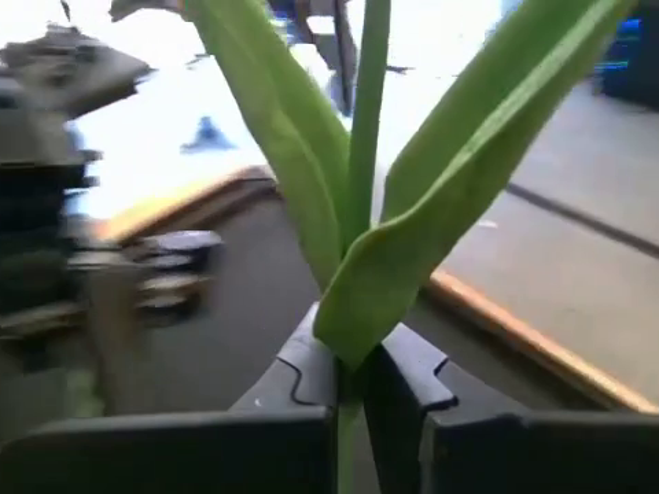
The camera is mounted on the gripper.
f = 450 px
Prompt: Is point x=474, y=275 more distant from the camera than 300 centimetres?
Response: no

Prompt: Can you estimate how far point x=474, y=275 is from point x=501, y=224? Use centimeters. Round it. Write numbers in words.
Response: thirty-three centimetres

Prompt: So how far away from us is point x=581, y=283 in this picture? Use centimeters. Round it. Write numbers in words.
Response: one hundred sixty-four centimetres

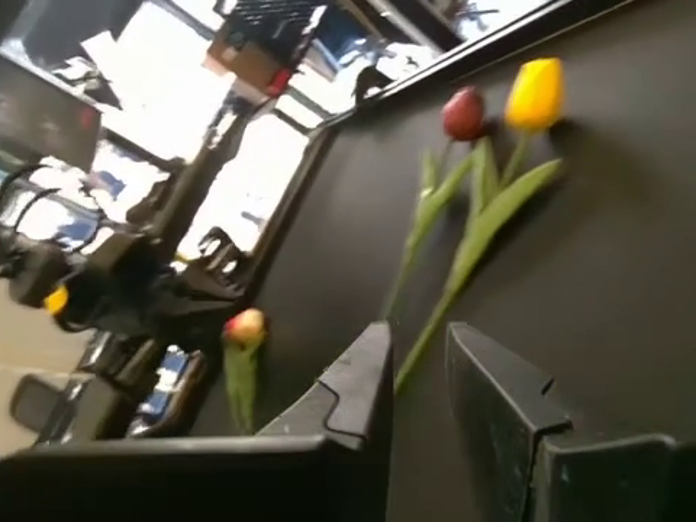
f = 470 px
Prompt: Is point x=164, y=218 more distant from the camera than 150 centimetres?
Response: no

Prompt: Can you estimate how far point x=164, y=218 is from point x=592, y=284? Use centimeters. Round it. Write numbers in words.
Response: ninety-eight centimetres

Prompt: So how far away from us is point x=15, y=431 in this picture? Use centimeters. Round it. Write numbers in words.
Response: two hundred eighty-seven centimetres

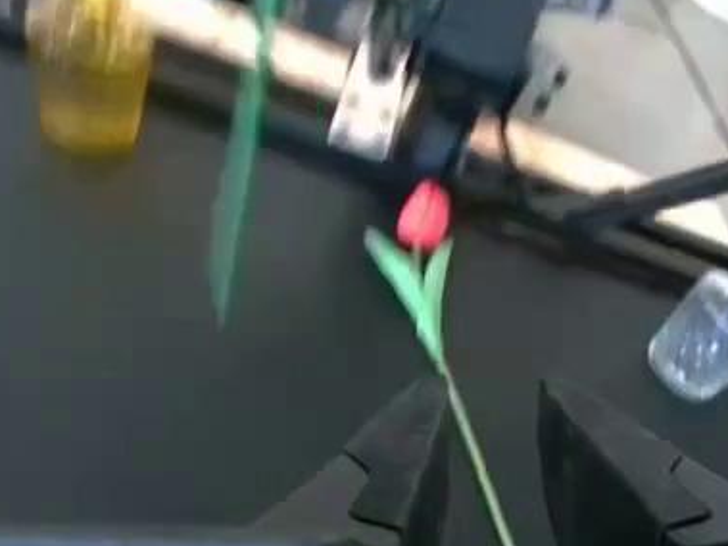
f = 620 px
Prompt: Is point x=483, y=22 more distant from the camera than 90 centimetres?
Response: no

Prompt: Can you estimate how far point x=463, y=481 is from point x=600, y=37? Use centimeters. Round it. Write numbers in words.
Response: three hundred ninety-five centimetres

Prompt: So how far away from us is point x=127, y=197 in this picture? Use centimeters. Round it. Write numbers in words.
Response: forty-three centimetres

